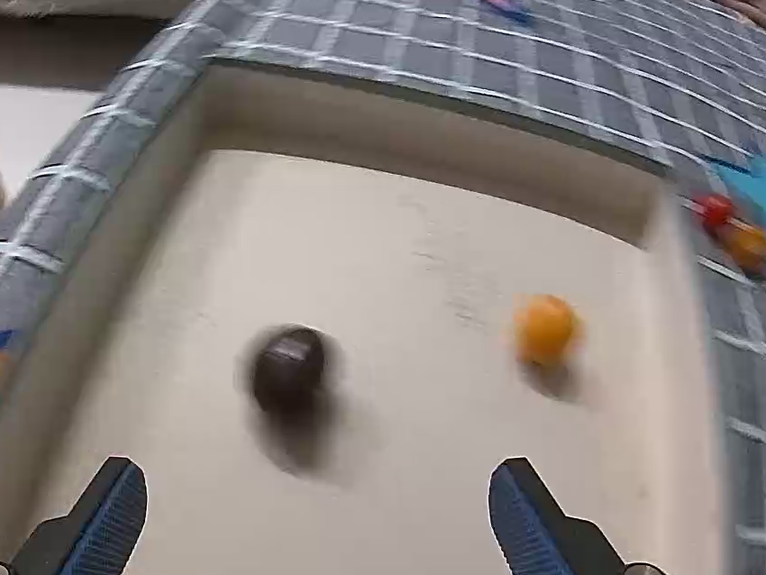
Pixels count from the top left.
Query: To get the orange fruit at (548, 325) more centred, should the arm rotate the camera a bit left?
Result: no
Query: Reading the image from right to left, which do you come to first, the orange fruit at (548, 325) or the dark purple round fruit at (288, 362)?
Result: the orange fruit
